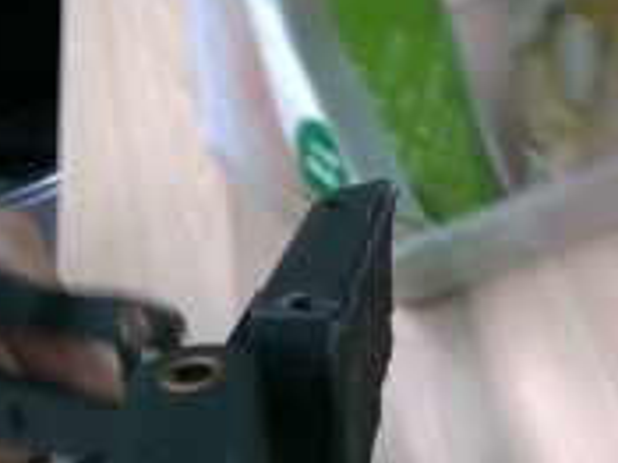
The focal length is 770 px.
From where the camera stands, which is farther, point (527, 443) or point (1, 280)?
point (527, 443)

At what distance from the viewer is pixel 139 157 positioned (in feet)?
1.151

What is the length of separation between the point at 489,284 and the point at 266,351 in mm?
188

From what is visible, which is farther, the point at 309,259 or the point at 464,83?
the point at 464,83

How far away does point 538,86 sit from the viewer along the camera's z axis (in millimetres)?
203

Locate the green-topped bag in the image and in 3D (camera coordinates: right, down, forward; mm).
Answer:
(379,26), at (18, -53, 196)

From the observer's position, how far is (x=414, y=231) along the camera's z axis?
209 millimetres

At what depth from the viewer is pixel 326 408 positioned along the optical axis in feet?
0.242

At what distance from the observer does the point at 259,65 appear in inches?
10.03

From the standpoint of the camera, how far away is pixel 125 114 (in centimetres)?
36.8

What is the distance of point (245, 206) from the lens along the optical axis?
312 mm

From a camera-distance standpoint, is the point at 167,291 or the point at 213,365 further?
the point at 167,291

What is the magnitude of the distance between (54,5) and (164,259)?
0.844 m

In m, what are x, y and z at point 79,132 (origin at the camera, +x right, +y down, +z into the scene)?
(-0.102, -0.046, 0.376)

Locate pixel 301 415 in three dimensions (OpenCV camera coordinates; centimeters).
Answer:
(0.0, 1.7, 7.5)

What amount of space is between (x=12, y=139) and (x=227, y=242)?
1134mm

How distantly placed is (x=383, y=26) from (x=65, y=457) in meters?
0.121

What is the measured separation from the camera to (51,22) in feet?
3.548
